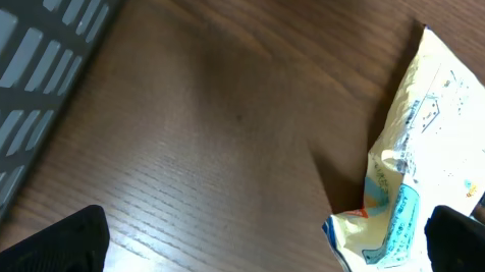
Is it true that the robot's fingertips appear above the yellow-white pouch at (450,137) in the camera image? no
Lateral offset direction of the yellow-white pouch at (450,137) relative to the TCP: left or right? right
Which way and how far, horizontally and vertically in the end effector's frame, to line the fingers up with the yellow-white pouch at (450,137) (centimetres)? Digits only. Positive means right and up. 14.2, -5.7
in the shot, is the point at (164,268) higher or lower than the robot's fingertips lower
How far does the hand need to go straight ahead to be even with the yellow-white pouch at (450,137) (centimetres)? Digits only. 14.4
